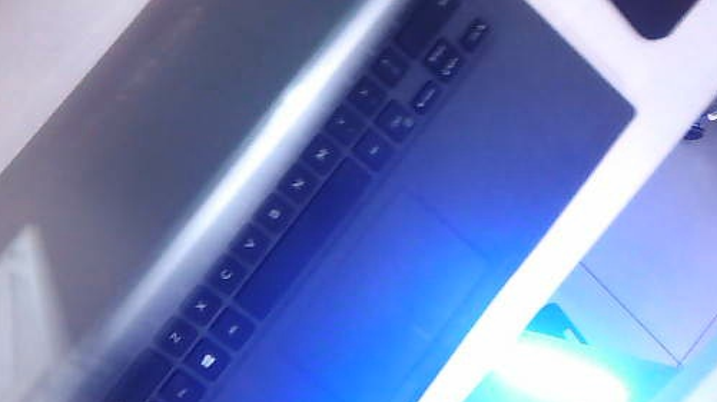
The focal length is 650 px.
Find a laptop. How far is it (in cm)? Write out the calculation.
Location: (285, 193)
Edge pixels: (78, 88), (426, 385)
Size in the image = √((426 - 78)² + (385 - 88)²) = 458 px
True size ≈ 22.7 cm
Depth = focal length × true size / size in the image = 650 × 22.7 / 458 = 32.2 cm
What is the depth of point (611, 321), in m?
1.361
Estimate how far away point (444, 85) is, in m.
0.334
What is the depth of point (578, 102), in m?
0.353
